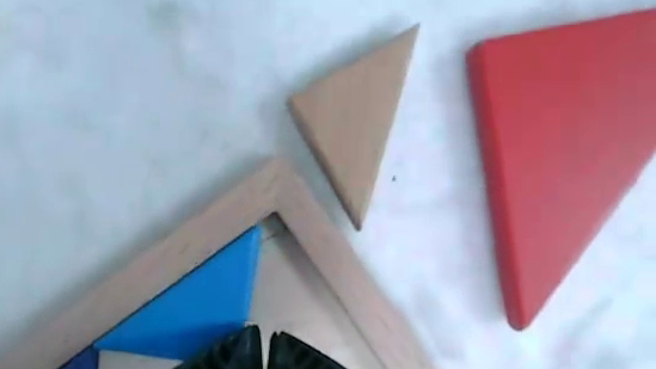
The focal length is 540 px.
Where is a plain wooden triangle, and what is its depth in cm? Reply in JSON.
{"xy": [356, 111], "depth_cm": 11.9}
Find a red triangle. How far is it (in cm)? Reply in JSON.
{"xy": [561, 145], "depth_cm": 12.4}
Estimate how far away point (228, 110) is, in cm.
12.2
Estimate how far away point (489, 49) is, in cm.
12.0
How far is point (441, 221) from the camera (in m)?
0.130
